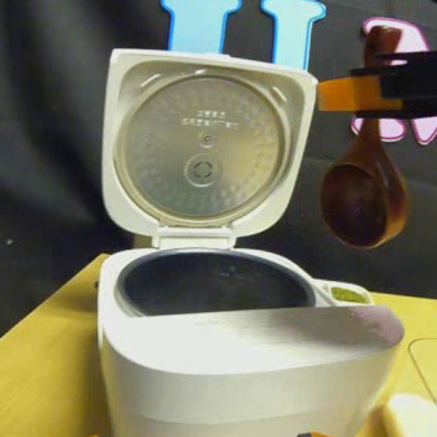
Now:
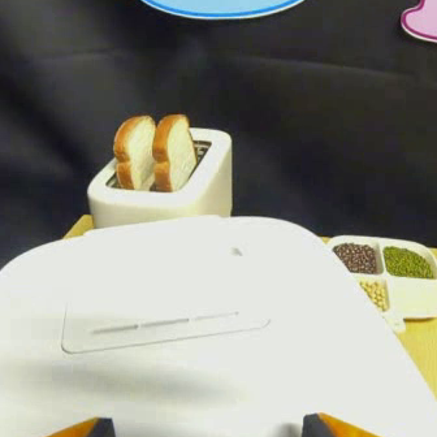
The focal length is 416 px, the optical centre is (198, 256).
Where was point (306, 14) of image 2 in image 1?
hidden
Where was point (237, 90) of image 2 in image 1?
hidden
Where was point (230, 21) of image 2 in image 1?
hidden
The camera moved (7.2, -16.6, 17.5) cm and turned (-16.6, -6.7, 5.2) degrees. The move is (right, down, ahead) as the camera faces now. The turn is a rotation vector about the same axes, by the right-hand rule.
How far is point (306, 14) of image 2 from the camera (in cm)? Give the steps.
Same point in image 1: hidden, so can't triangulate
Estimated depth ≈ 45.0 cm
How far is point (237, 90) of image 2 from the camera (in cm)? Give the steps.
Same point in image 1: hidden, so can't triangulate
Estimated depth ≈ 53.7 cm
